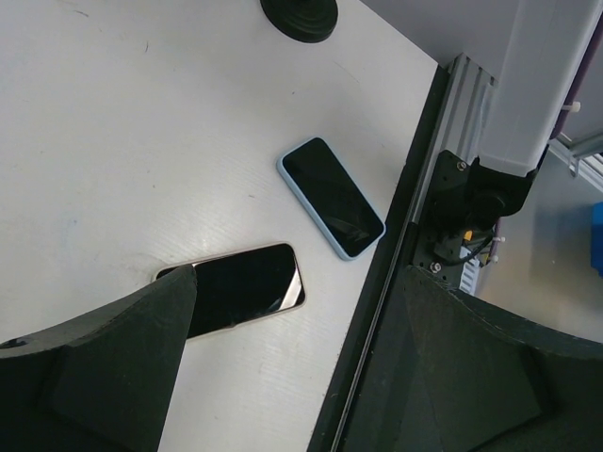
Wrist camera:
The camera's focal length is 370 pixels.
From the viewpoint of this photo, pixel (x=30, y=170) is 13.0 inches away.
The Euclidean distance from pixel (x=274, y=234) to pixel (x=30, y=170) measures 9.3 inches.
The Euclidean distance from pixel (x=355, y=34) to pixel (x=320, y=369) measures 18.2 inches.
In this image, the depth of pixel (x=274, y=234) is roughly 16.3 inches.
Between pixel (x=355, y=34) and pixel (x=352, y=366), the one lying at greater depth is pixel (x=355, y=34).
